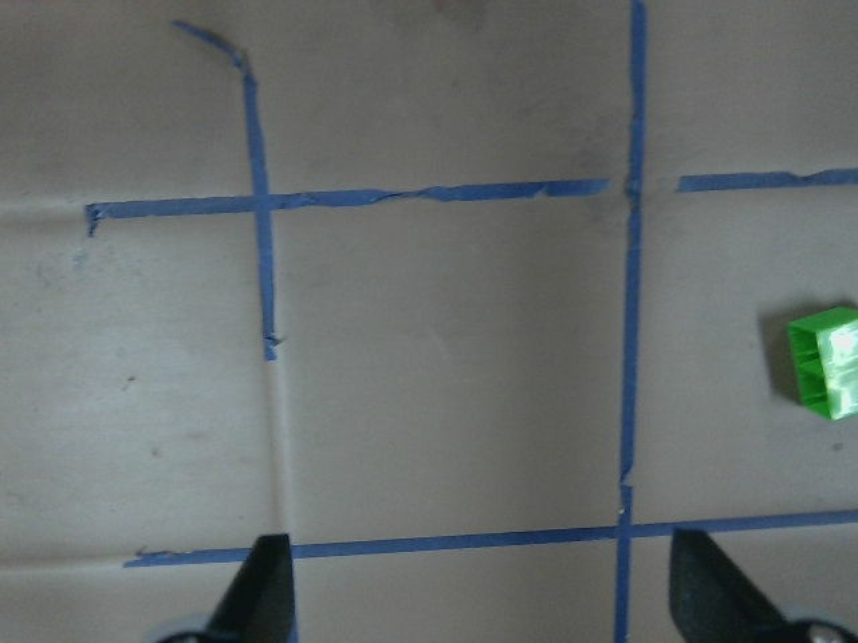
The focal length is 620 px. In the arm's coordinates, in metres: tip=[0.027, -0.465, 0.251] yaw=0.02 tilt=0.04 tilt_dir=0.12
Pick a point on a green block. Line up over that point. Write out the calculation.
Green block: pixel (823, 338)
Where the gripper would land: (436, 366)
Error right in the picture ≈ 0.242 m
Error up in the picture ≈ 0.018 m
Picture right, in the arm's axes = (cos(yaw), sin(yaw)) = (cos(0.02), sin(0.02)) = (1.000, 0.020)
Picture up, in the arm's axes = (-sin(yaw), cos(yaw)) = (-0.020, 1.000)
Move = error right × picture right + error up × picture up = 0.242 × (1.000, 0.020) + 0.018 × (-0.020, 1.000) = (0.242, 0.023) m
Goal = tip + move = (0.027, -0.465) + (0.242, 0.023) = (0.269, -0.442) m
Distance to move = √(0.242² + 0.023²) = 0.243 m
Lined up before the move (within 0.02 m)? 0.243 ≥ 0.02, so no
